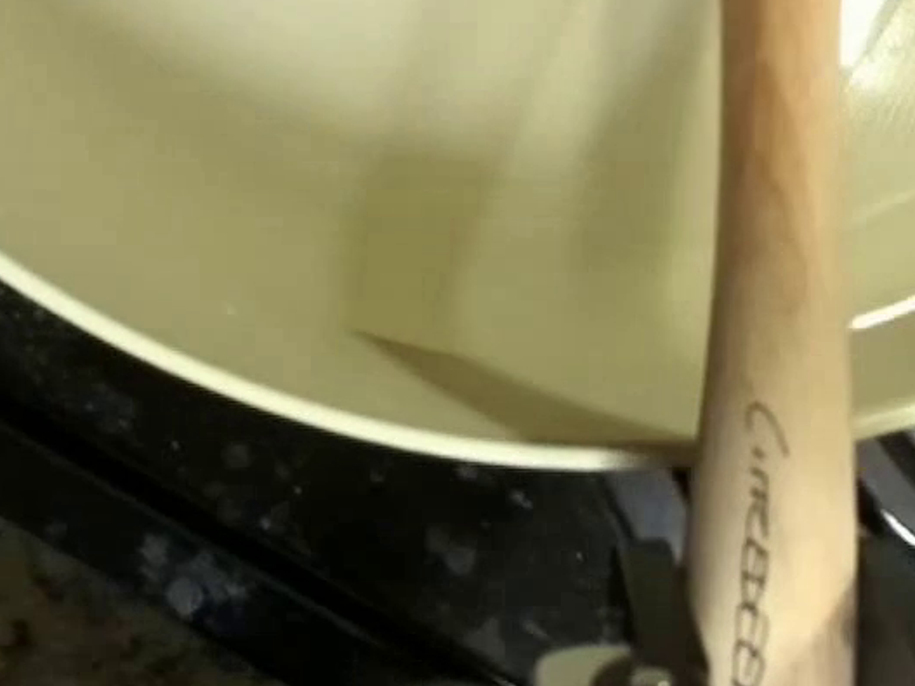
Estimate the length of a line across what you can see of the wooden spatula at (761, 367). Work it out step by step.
True size ≈ 1.8 cm
Opposite edges: (707, 367), (849, 367)
Apparent size = 849 - 707 = 142 px
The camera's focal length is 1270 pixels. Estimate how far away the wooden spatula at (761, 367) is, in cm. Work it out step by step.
Depth = focal length * true size / apparent size = 1270 * 1.8 / 142 = 16.1 cm
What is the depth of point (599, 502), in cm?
25.5
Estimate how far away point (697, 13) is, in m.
0.212
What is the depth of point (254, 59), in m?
0.211
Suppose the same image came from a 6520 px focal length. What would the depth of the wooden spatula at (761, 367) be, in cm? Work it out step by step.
Depth = focal length * true size / apparent size = 6520 * 1.8 / 142 = 82.6 cm
